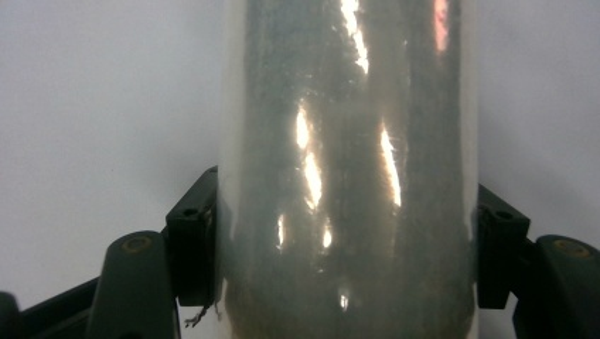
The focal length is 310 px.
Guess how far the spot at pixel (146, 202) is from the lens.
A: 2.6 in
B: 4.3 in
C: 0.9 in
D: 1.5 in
B

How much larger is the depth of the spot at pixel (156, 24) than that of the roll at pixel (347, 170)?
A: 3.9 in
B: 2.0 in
B

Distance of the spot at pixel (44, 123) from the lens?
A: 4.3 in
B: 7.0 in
A

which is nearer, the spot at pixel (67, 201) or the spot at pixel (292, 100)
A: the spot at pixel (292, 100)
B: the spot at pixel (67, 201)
A

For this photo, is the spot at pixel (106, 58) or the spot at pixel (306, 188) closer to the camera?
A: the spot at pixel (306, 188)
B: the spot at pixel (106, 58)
A

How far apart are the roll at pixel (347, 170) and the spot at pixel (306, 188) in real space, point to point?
0.3 in

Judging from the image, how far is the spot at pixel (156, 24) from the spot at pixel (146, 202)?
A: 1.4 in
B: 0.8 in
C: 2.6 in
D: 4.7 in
C

